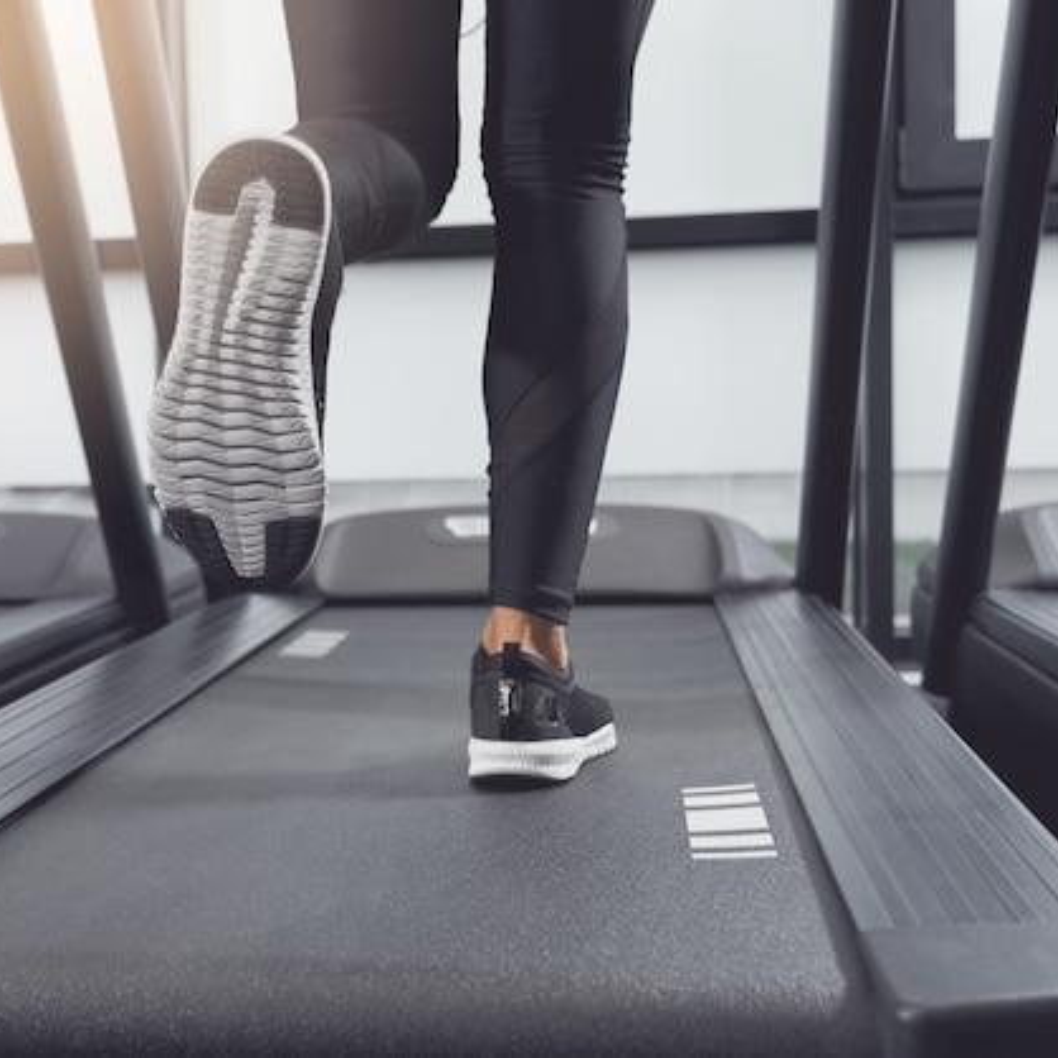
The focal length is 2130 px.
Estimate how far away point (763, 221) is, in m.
2.852
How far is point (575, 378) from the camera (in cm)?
140.9
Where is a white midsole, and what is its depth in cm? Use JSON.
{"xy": [537, 755], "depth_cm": 147.6}
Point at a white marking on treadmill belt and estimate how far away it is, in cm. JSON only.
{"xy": [727, 823], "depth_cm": 139.7}
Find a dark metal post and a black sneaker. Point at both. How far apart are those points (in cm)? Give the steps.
Dark metal post: at (879, 421), depth ≈ 277.6 cm
Black sneaker: at (246, 370), depth ≈ 132.3 cm
Gap in the image plane ≈ 76.8 cm
Depth gap = 277.6 − 132.3 = 145.3 cm
Straight-line distance = √(gap in the image plane² + depth gap²) = √(76.8² + 145.3²) = 164.3 cm
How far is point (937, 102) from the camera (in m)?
2.781
